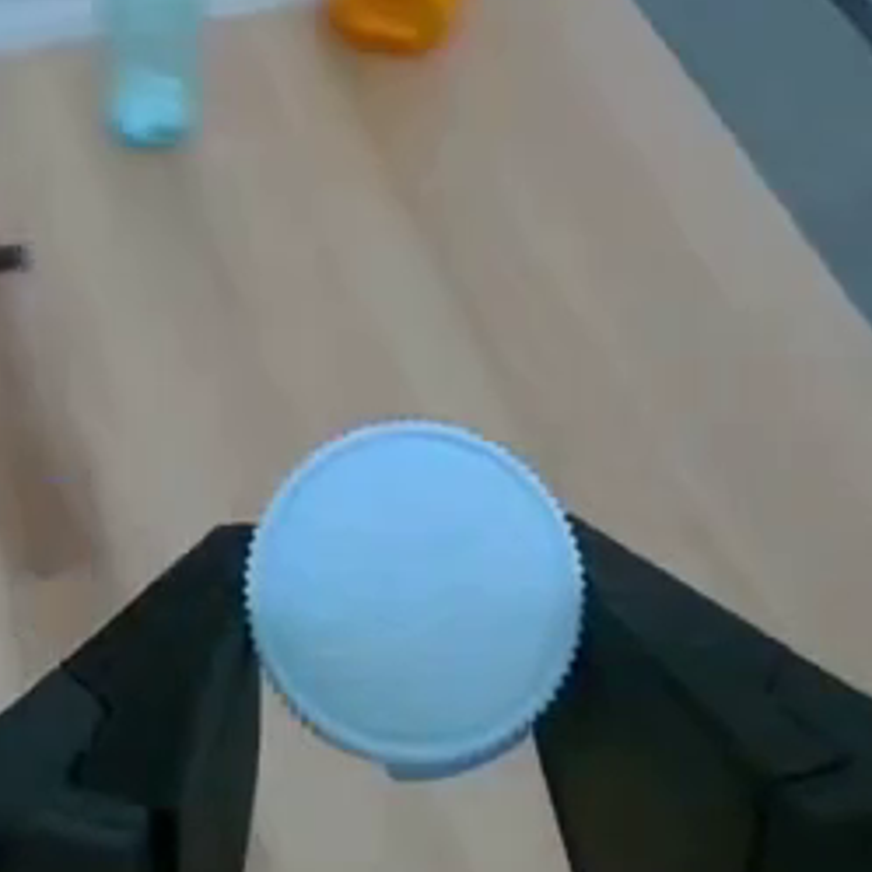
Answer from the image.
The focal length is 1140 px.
Measured across, the white cap seen at (x=411, y=576) comes to 25 mm.
Looking through the camera, the white cap seen at (x=411, y=576) is about 86 mm away.
